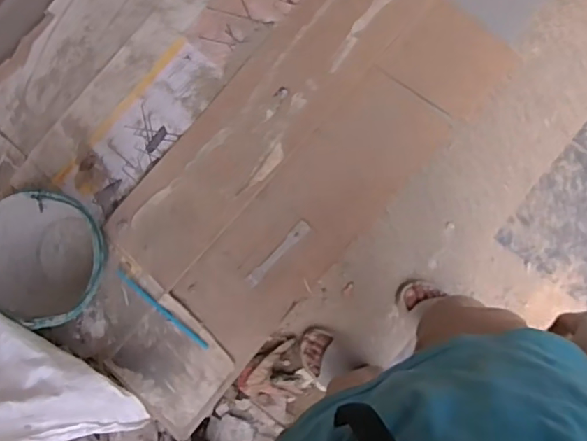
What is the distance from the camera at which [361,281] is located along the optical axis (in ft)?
4.144

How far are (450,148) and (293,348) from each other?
0.594 metres

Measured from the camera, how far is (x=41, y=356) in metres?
0.904

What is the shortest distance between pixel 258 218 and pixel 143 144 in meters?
0.312

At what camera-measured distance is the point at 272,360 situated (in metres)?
1.231

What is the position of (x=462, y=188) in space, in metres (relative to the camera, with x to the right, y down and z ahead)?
(0.387, -0.078, 1.279)

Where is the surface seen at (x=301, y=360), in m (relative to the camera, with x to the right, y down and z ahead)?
(0.010, 0.322, 1.231)

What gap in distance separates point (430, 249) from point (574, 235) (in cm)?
32.0

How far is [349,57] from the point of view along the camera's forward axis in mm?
1137

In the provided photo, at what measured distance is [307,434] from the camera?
55.6cm

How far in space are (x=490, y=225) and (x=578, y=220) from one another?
0.187m

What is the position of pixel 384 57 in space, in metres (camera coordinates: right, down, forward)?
(0.194, -0.362, 1.163)

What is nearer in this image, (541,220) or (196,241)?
(196,241)

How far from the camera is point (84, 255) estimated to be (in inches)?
44.33

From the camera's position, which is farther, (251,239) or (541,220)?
(541,220)

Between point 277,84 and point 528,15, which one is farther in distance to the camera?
point 528,15

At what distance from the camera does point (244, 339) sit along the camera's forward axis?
3.615 feet

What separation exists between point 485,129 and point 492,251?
286 mm

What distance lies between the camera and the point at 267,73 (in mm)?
1137

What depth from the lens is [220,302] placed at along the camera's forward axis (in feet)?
3.617

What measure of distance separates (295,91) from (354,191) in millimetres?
252
